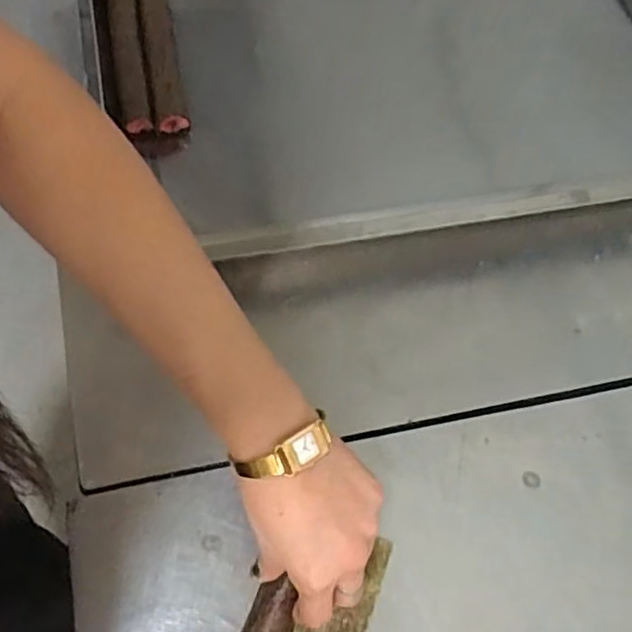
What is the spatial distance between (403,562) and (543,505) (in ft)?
0.345

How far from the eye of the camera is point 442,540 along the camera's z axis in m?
0.455

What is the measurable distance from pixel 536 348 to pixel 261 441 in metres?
0.275

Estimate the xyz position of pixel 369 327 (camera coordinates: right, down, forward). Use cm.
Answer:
(3.7, 1.0, 52.5)

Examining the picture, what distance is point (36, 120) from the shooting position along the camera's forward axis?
0.945ft

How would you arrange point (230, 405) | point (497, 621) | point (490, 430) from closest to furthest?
1. point (230, 405)
2. point (497, 621)
3. point (490, 430)

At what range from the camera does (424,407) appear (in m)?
0.494

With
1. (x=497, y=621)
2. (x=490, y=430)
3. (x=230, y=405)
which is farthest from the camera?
(x=490, y=430)

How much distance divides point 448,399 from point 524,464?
0.216ft

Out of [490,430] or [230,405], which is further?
[490,430]

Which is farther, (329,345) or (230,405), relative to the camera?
(329,345)

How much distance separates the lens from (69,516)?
43.8cm

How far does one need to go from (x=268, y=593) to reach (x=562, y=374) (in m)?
0.268

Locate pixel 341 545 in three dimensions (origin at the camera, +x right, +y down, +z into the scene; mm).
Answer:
(11, 120, 349)

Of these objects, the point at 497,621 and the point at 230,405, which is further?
the point at 497,621

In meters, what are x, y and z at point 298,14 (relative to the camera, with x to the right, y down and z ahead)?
(-0.023, -0.311, 0.697)

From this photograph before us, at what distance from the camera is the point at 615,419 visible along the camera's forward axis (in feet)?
1.645

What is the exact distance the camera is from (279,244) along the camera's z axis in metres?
0.488

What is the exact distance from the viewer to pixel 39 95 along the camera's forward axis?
0.289 m

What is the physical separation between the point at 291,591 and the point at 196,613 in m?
0.066

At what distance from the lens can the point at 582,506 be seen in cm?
47.3

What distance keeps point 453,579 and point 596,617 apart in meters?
0.089

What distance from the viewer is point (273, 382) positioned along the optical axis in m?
0.341
